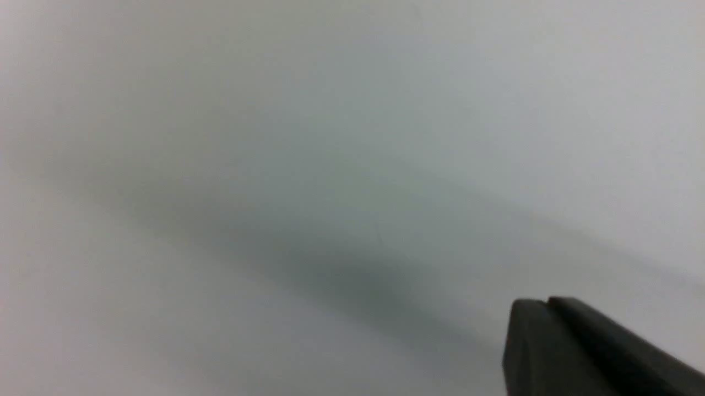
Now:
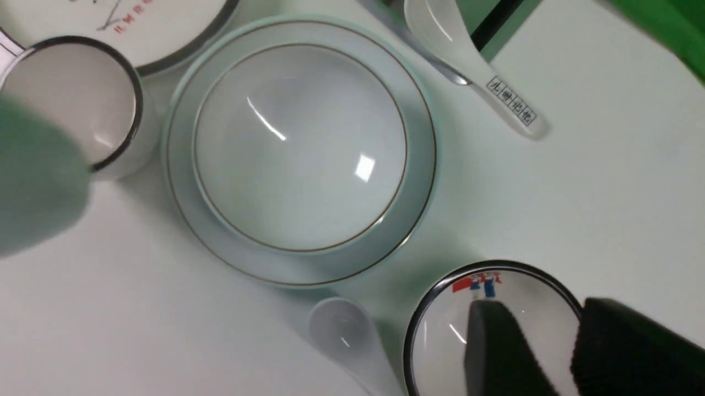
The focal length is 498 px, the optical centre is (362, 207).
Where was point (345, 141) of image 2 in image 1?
out of view
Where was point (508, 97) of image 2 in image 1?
out of view
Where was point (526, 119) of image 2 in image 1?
out of view
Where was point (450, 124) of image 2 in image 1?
out of view
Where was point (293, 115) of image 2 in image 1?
out of view
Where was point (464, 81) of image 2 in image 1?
out of view
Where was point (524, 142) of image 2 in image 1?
out of view
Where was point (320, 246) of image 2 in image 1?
out of view
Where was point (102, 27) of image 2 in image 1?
out of view
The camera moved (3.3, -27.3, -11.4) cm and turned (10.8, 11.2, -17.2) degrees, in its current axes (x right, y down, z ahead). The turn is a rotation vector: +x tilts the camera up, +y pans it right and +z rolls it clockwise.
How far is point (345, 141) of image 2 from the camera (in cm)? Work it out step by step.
Same point in image 1: out of view, so can't triangulate
Depth ≈ 31.6 cm
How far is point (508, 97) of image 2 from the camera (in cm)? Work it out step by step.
Same point in image 1: out of view, so can't triangulate
Depth ≈ 34.8 cm
